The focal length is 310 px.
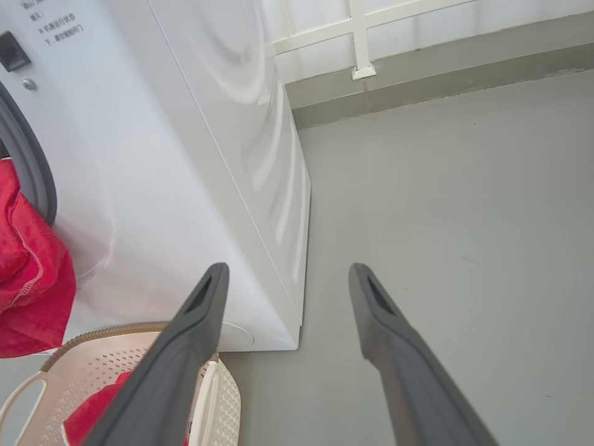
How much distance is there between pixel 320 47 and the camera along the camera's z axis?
3.181 ft

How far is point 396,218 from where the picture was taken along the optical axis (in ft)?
1.953

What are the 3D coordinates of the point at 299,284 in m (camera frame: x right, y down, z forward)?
(0.002, 0.098, 0.488)

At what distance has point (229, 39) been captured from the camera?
0.326m

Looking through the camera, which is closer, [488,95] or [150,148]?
[150,148]

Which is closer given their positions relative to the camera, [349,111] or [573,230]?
[573,230]

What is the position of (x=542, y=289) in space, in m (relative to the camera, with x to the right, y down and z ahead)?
(0.334, 0.091, 0.430)

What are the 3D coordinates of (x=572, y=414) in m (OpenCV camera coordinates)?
(0.291, 0.203, 0.328)

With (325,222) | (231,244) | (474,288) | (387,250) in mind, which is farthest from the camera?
(325,222)

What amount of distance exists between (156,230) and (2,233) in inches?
7.10

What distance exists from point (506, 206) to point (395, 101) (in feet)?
1.583

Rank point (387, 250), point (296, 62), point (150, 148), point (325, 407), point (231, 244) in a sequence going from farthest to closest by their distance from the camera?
point (296, 62)
point (387, 250)
point (325, 407)
point (231, 244)
point (150, 148)

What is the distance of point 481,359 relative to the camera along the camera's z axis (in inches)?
15.35

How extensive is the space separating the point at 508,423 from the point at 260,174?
39.1cm

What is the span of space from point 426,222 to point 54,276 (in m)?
0.558

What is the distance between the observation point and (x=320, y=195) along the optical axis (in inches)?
27.83

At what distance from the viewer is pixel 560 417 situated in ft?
1.081

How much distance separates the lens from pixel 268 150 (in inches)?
16.57

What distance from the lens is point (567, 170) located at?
0.567m

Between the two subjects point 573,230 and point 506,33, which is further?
point 506,33

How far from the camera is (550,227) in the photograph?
0.496m

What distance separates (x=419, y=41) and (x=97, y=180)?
1085mm
